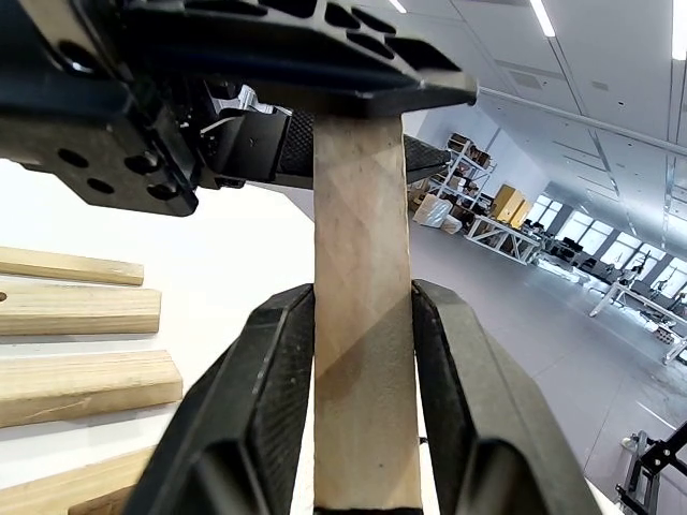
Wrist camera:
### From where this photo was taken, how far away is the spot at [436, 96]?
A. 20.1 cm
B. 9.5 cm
B

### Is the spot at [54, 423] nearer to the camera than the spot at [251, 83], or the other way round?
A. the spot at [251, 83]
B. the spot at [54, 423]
A

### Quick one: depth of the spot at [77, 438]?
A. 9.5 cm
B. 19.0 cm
B

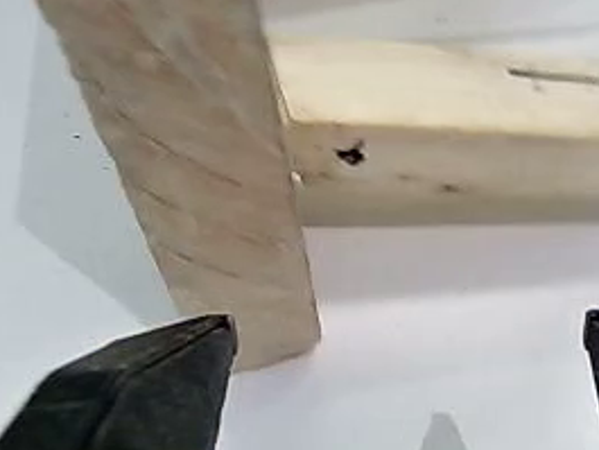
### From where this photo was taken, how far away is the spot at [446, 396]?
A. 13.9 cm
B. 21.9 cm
A

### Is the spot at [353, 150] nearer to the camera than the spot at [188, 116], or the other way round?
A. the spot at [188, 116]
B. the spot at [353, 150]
A

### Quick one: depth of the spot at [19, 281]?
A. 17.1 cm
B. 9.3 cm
A

